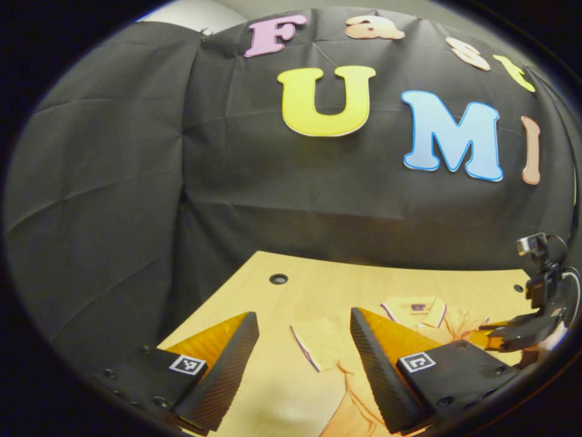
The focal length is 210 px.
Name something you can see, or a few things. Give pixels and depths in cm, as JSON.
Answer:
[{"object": "collar", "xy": [418, 308], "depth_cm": 41.0}]

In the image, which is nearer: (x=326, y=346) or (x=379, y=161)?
(x=326, y=346)

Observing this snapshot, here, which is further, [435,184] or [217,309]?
[435,184]

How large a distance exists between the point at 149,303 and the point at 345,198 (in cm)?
96.1

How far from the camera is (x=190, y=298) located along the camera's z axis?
0.927m

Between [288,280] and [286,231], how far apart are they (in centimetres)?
22.4

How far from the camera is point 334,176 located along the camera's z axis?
2.139ft

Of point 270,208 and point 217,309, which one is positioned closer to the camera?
point 217,309

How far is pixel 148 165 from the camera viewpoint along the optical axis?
0.678 m

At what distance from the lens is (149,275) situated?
0.693 m

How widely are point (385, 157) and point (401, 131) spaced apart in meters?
0.124

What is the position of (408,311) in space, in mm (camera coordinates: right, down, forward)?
(299, 273, 408)

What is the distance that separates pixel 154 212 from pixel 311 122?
2.472 feet

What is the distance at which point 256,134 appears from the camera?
27.67 inches

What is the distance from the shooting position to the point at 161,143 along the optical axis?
71.7 centimetres

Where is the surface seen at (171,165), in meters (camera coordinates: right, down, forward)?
(-0.558, -0.277, 0.799)

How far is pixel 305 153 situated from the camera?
2.186ft

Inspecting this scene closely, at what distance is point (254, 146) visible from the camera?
715mm
